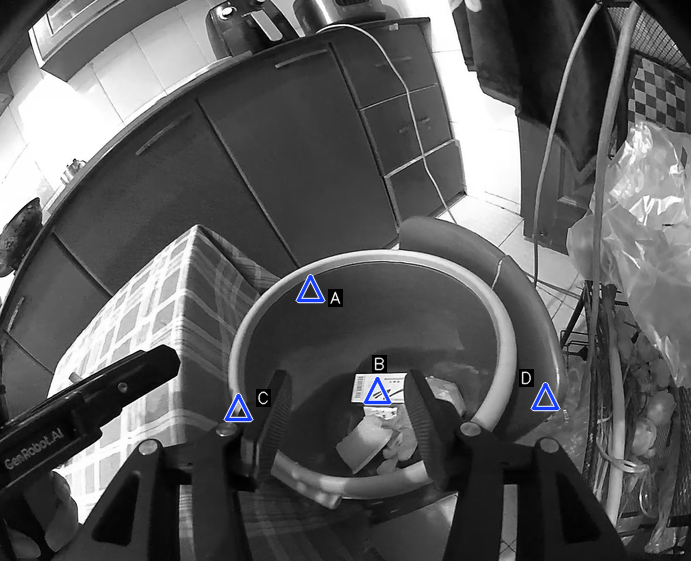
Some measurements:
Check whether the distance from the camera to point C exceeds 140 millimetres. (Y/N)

Y.

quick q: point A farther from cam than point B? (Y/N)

N.

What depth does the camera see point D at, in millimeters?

155 millimetres.

